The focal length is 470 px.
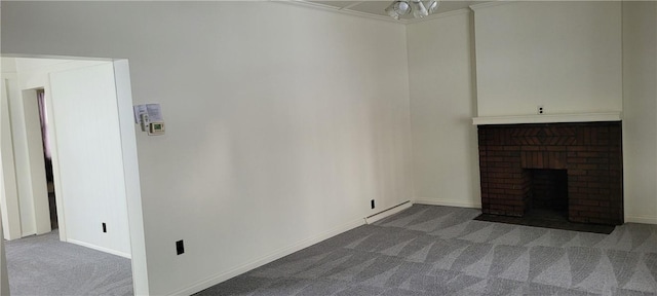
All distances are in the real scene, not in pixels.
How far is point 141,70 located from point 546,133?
164 inches

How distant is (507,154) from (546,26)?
148 cm

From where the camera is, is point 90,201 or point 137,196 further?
point 90,201

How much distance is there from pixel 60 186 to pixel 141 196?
2.84 metres

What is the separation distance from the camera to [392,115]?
609 centimetres

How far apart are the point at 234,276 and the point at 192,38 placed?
6.55 feet

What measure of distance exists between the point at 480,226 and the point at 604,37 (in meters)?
2.33

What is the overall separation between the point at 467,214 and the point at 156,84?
3.91 metres

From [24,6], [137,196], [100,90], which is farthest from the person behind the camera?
[100,90]

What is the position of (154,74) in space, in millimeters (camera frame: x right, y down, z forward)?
(-1273, -537, 3438)

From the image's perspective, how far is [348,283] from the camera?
3705 millimetres

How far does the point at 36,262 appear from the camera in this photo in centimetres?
472

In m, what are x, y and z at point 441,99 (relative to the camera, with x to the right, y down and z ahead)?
(1.48, -0.63, 6.12)

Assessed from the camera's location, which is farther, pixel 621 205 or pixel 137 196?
pixel 621 205

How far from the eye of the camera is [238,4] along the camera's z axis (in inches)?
159

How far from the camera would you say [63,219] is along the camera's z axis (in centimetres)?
551

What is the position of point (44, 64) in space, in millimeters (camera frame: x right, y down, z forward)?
(-3291, -970, 5449)

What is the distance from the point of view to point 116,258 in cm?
477

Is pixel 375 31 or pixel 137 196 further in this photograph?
pixel 375 31

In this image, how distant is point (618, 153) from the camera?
15.8 ft

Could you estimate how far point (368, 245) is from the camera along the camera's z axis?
468 centimetres

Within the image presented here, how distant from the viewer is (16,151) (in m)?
5.87

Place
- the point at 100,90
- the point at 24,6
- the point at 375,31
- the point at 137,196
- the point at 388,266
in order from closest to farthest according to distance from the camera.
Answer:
the point at 24,6, the point at 137,196, the point at 388,266, the point at 100,90, the point at 375,31
